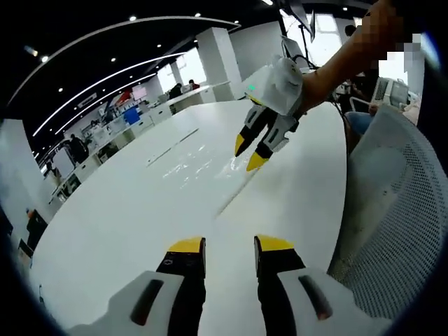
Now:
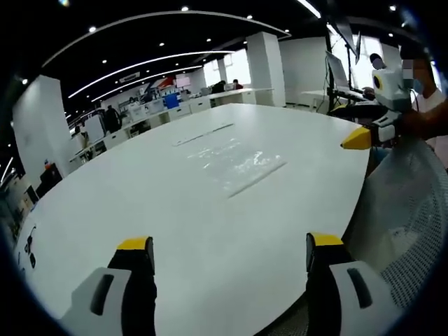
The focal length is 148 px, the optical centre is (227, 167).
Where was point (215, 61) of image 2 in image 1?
[168, 65]
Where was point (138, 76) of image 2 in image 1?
[95, 97]
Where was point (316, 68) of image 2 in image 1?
[270, 53]
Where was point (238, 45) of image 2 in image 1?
[189, 45]
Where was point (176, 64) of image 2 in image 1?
[131, 77]
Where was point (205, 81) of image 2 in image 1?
[161, 88]
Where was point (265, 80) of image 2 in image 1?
[221, 74]
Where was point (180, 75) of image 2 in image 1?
[136, 87]
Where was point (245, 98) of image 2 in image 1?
[203, 97]
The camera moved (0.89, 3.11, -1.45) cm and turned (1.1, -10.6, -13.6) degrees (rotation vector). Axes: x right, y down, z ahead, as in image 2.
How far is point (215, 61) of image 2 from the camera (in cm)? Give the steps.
In image 1: (168, 65)
Lens distortion: too large to triangulate
Depth by eye: about 566.4 cm
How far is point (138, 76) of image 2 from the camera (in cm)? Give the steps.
In image 1: (95, 97)
Lens distortion: too large to triangulate
Depth by eye: about 484.5 cm
